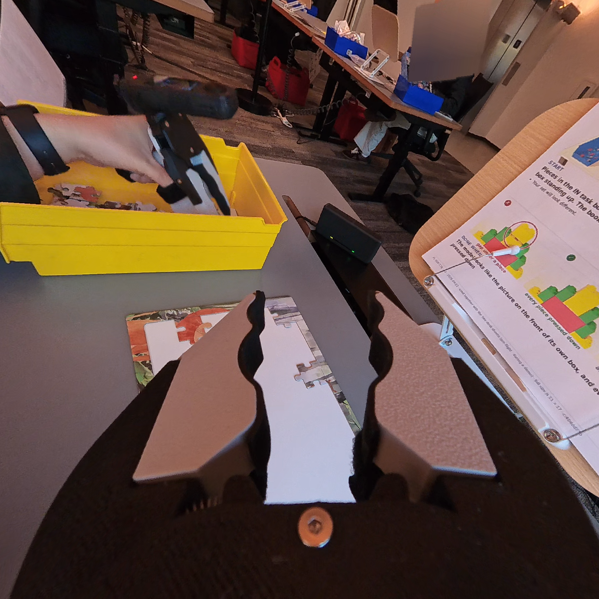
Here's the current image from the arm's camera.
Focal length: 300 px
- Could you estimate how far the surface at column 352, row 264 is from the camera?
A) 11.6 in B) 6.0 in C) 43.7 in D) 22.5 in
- D
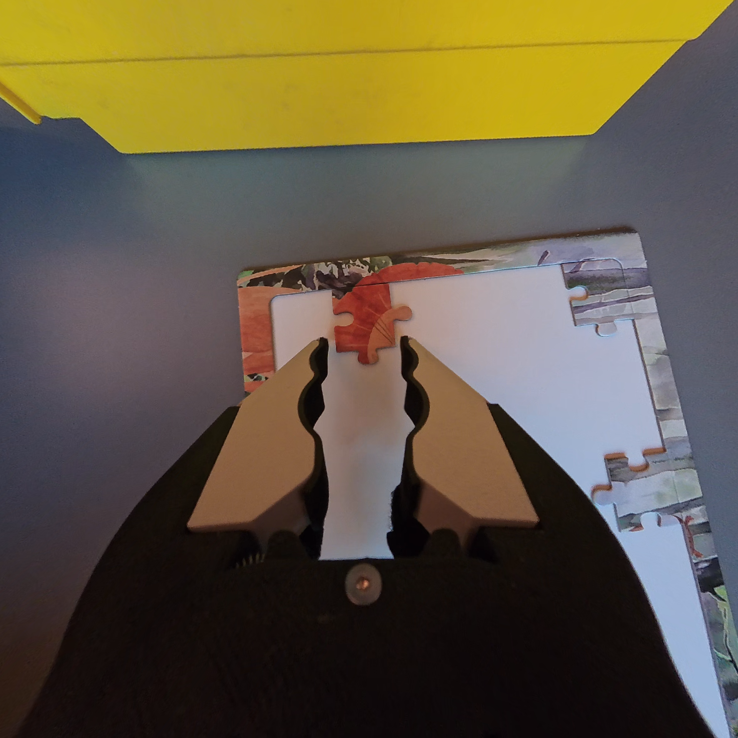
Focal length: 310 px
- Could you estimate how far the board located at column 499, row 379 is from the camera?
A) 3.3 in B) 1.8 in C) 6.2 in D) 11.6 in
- C
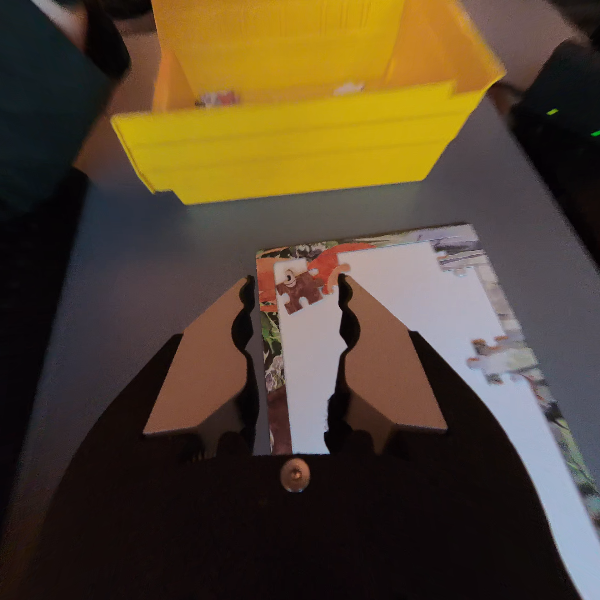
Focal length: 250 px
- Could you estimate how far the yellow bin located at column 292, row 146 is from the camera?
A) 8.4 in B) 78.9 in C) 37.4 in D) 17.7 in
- A
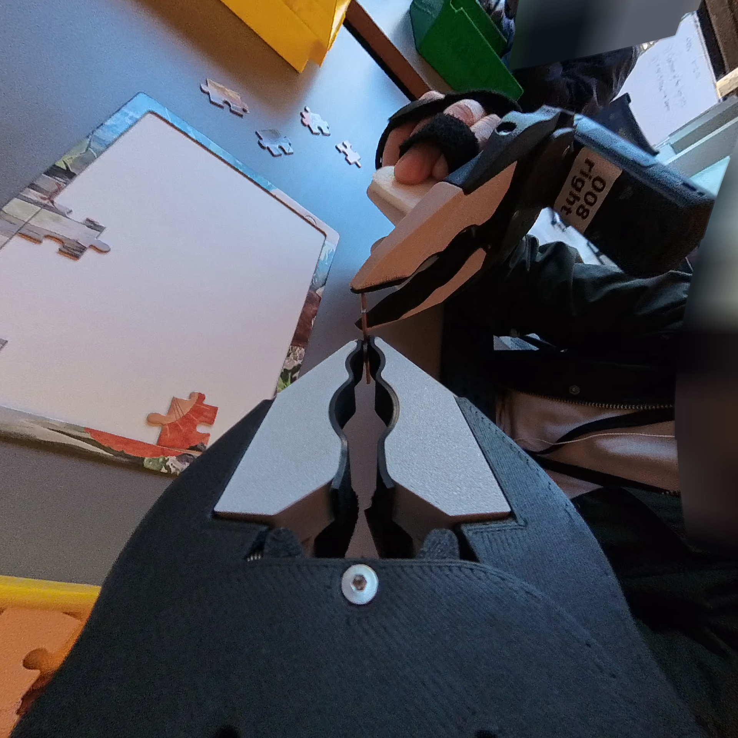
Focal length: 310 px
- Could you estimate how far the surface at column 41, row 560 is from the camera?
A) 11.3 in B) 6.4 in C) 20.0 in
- B
